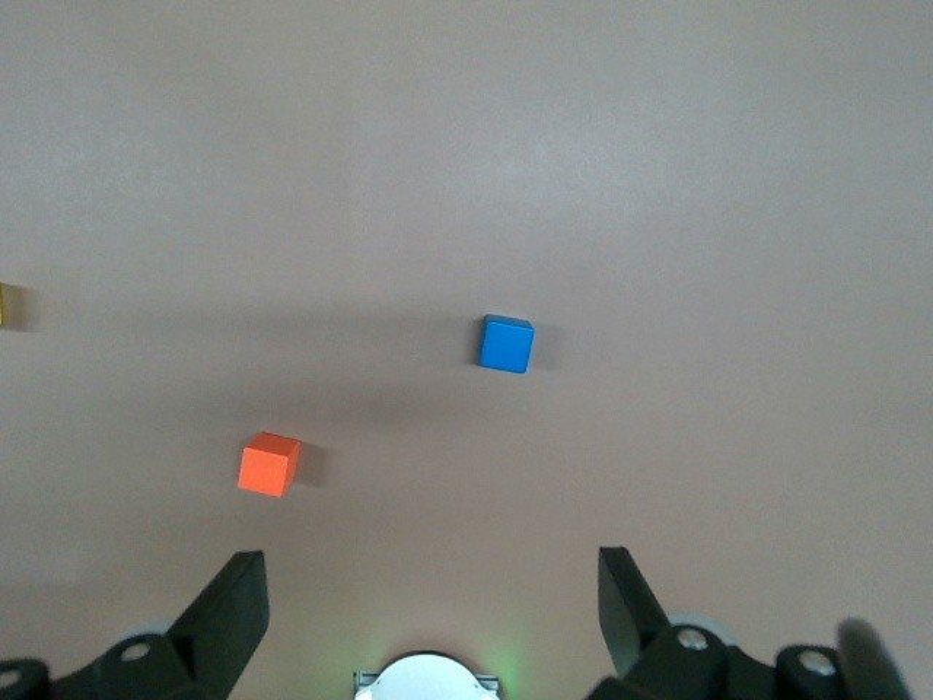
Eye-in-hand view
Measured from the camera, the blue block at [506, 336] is 0.585 m away.
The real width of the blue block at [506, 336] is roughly 0.050 m.
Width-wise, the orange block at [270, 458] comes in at 0.058 m.
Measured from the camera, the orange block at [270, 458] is 0.613 m away.
